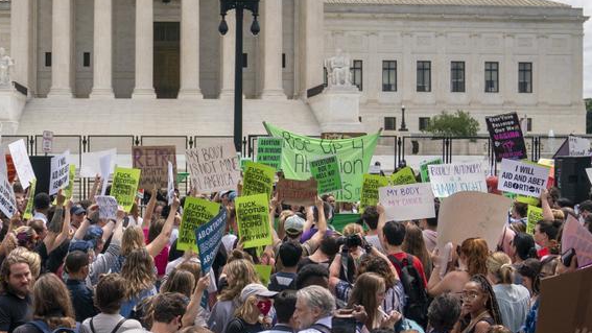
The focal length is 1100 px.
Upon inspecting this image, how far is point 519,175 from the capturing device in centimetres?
1578

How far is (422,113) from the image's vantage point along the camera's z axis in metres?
77.0

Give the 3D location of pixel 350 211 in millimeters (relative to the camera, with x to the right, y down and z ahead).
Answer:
(883, 740, 18393)

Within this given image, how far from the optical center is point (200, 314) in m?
9.55

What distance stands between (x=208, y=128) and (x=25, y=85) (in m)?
10.9

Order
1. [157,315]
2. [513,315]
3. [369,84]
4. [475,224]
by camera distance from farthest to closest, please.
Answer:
[369,84]
[475,224]
[513,315]
[157,315]

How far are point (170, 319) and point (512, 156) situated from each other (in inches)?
603

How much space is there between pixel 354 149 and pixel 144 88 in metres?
43.7

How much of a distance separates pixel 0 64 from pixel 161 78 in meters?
14.1

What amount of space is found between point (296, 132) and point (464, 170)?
4001 centimetres

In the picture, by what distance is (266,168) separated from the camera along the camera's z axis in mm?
12891

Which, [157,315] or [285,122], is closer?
[157,315]

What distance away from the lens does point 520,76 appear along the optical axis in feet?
259

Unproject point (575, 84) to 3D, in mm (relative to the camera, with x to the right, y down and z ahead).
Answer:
(19234, -5711, 79229)

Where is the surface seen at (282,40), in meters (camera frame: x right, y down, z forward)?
(-0.80, -7.30, 64.07)

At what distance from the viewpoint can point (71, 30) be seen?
61593 mm

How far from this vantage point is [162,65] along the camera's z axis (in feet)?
218

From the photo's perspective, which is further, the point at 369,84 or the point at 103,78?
the point at 369,84

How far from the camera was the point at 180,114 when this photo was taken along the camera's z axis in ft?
188

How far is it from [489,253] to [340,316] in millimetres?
4195

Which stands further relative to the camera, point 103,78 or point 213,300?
point 103,78

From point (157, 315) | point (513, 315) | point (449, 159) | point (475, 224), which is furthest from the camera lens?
point (449, 159)

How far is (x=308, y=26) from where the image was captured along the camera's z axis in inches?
2429
